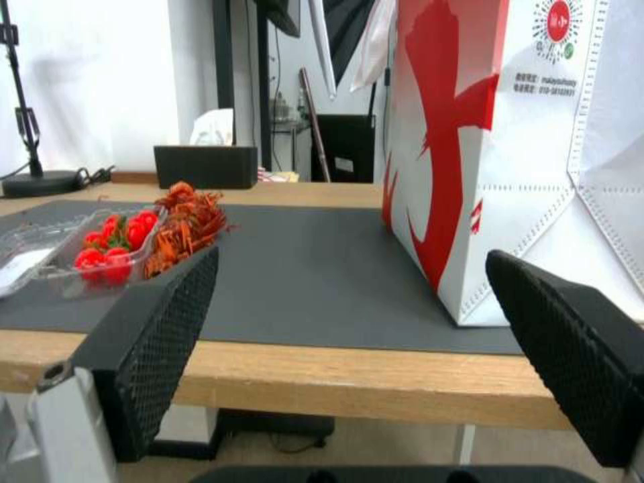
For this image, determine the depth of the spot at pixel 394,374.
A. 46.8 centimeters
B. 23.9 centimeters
B.
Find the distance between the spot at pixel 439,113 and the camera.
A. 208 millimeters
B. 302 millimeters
B.
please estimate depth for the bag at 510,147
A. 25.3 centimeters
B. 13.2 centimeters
A.
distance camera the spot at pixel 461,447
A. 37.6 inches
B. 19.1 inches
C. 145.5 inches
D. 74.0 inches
A.
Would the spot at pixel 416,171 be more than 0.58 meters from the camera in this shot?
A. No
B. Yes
A.
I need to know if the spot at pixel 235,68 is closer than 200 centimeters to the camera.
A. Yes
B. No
A.
